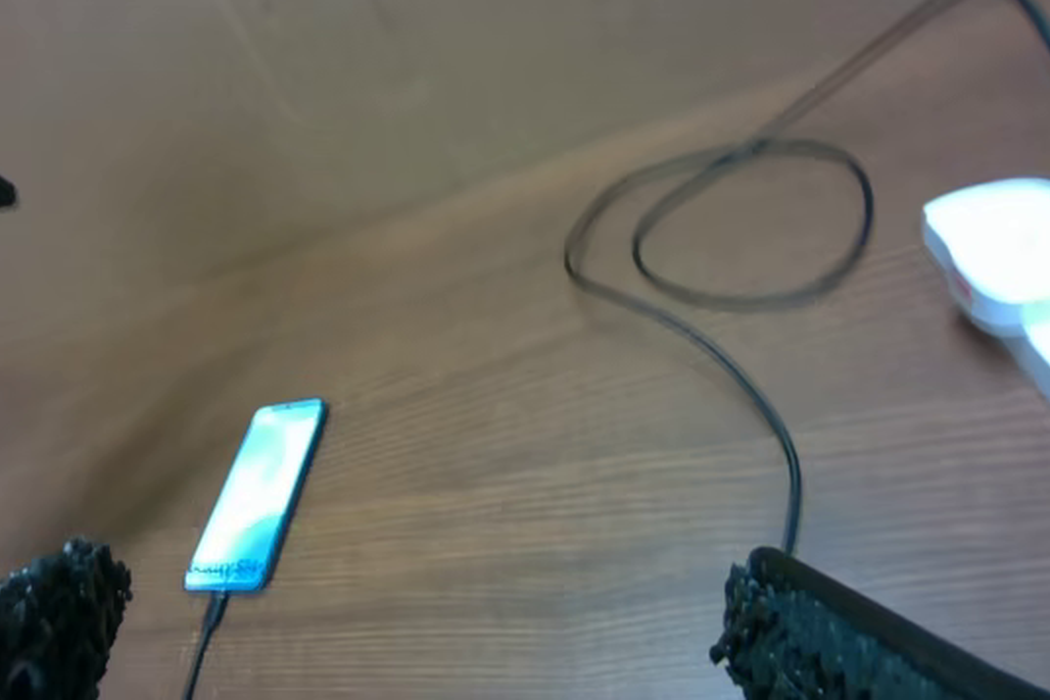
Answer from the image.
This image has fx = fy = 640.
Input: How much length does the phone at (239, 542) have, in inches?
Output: 6.2 in, roughly.
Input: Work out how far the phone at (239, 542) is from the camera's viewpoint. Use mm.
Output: About 453 mm from the camera.
